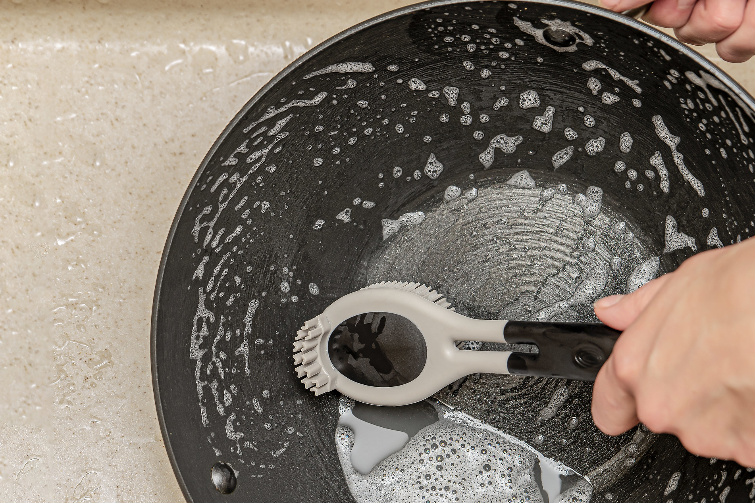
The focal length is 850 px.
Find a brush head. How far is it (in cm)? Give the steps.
Position in the image: (323, 328)
Opposite edges: (296, 369), (423, 285)
Size in the image = √((423 − 296)² + (369 − 285)²) = 152 px
True size ≈ 7.2 cm
Depth = focal length × true size / size in the image = 850 × 7.2 / 152 = 40.3 cm
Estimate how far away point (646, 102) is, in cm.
39.0
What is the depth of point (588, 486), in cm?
40.8
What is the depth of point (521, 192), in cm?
43.9
